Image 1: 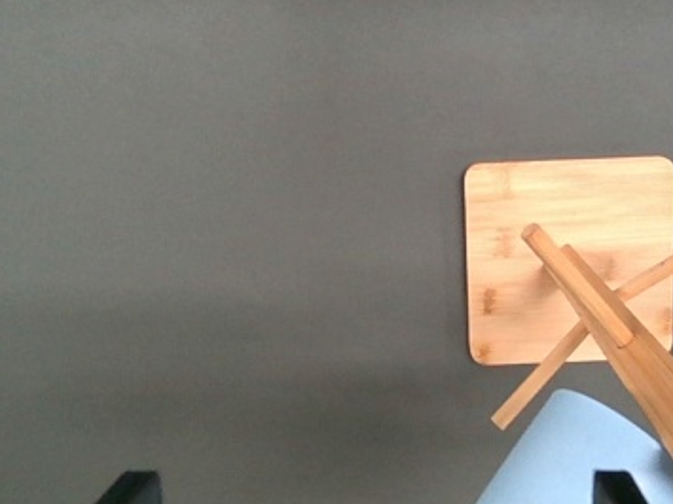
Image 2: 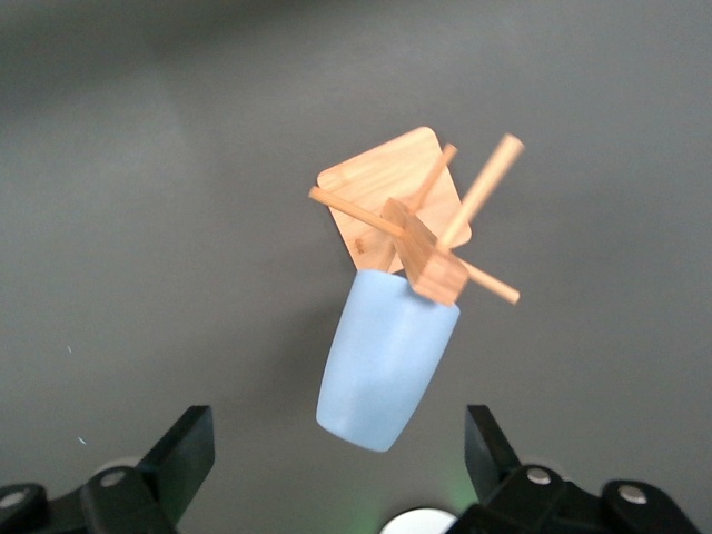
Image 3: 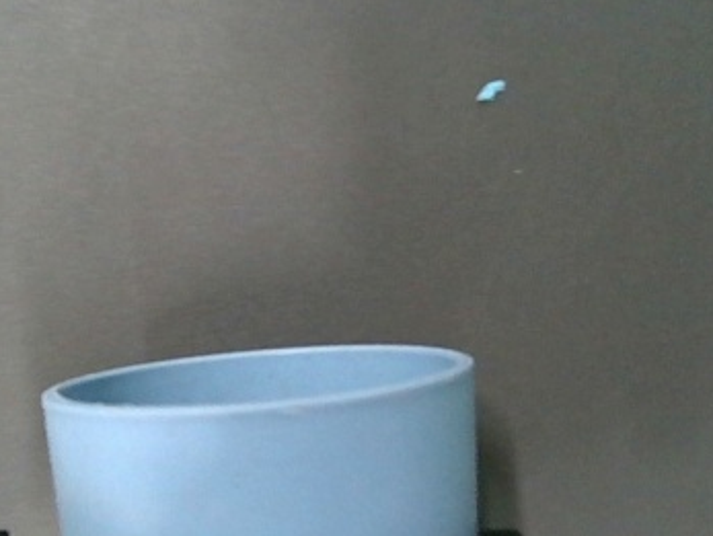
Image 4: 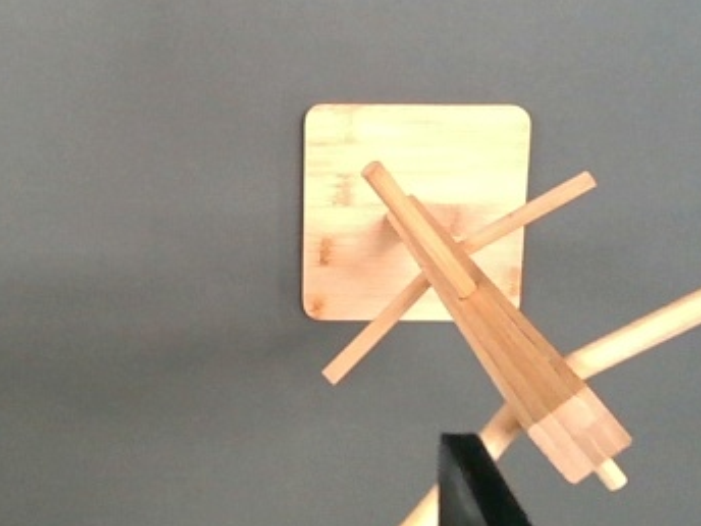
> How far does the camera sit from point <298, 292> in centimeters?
approx. 60.4cm
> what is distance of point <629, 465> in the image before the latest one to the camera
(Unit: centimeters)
approx. 19.4cm
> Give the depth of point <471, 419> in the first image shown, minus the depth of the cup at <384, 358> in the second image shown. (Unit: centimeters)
33.5cm
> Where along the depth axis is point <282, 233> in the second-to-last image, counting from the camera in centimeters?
approx. 19.3cm
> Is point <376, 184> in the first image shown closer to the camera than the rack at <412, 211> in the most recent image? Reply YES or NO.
NO
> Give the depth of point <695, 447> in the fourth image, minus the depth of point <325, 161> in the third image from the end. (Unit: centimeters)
10.7cm
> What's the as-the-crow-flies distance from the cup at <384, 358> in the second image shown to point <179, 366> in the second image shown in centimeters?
approx. 46.5cm
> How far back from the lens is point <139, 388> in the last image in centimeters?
approx. 61.1cm
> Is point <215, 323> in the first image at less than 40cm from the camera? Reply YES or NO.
NO
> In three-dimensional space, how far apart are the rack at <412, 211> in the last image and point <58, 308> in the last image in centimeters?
approx. 35.8cm
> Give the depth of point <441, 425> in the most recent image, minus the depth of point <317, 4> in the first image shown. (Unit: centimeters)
9.0cm
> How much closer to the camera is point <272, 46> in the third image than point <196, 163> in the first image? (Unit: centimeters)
39.0cm
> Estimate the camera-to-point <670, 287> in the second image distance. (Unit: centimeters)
approx. 60.8cm
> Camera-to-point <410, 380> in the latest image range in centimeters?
approx. 63.1cm
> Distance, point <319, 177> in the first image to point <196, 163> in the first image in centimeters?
approx. 9.7cm
